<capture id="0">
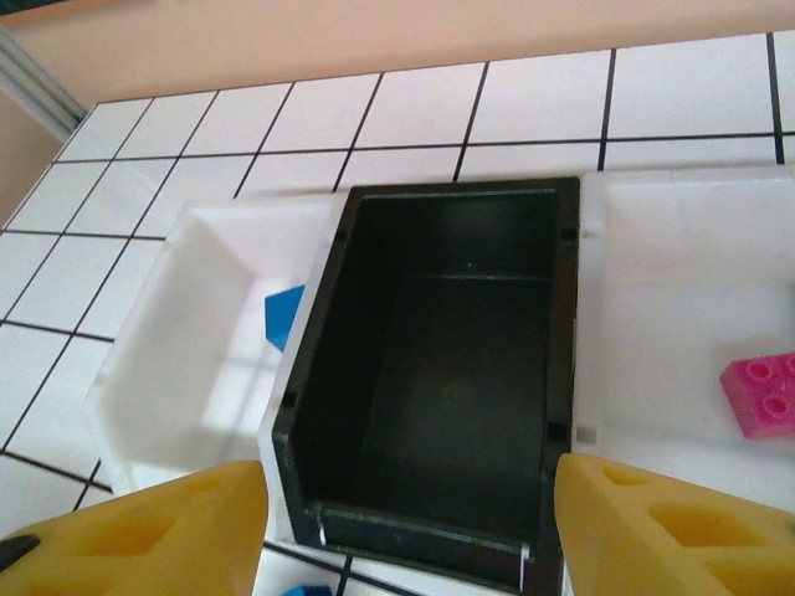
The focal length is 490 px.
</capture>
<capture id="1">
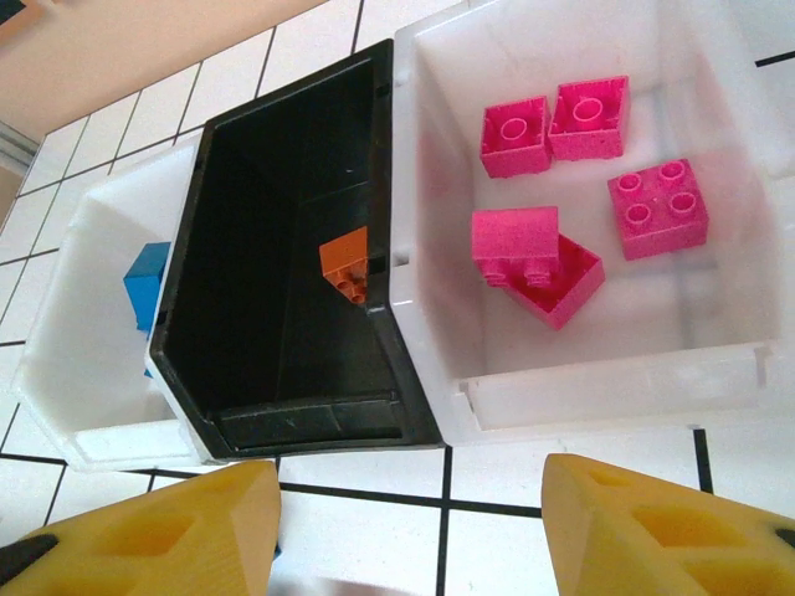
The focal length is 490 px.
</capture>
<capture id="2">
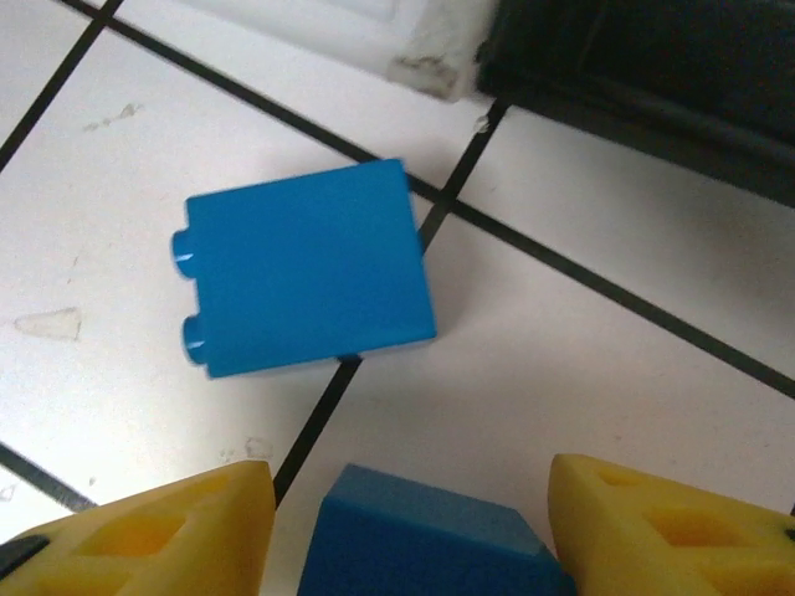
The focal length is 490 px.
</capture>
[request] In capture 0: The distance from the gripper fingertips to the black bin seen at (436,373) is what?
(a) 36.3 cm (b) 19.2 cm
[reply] b
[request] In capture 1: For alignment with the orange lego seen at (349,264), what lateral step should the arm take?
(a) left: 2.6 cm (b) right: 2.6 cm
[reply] a
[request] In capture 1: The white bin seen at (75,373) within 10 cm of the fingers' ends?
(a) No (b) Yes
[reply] a
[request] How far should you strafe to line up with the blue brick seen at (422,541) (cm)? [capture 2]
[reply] right: 0.2 cm
